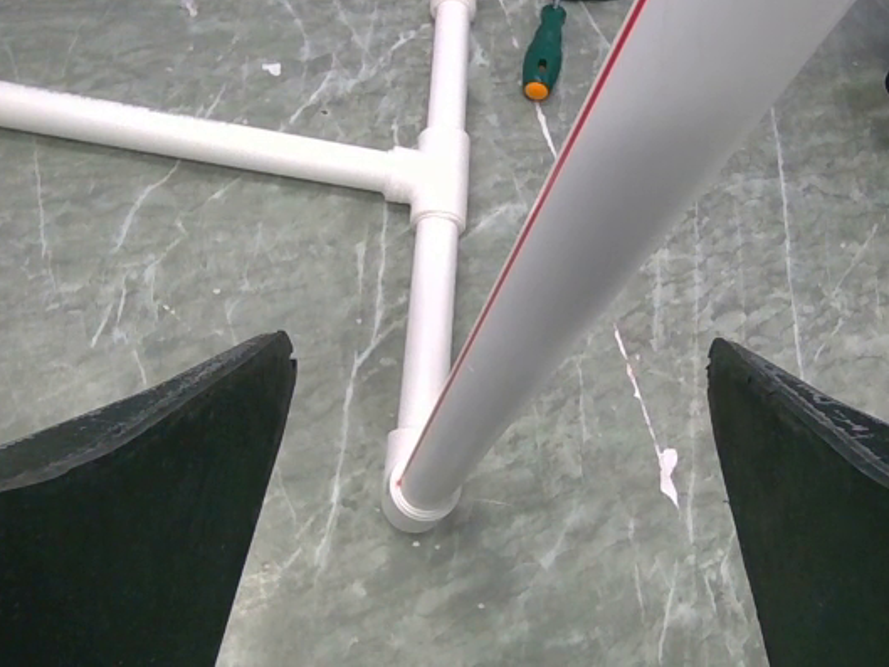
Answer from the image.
**Is the green screwdriver still farther away than 74 centimeters along the line the tool tip is pointing?**
Nope

**Tell me whether the green screwdriver is left or right of the end effector. Reply in plain English.**
To reach the green screwdriver, the hand has to go right.

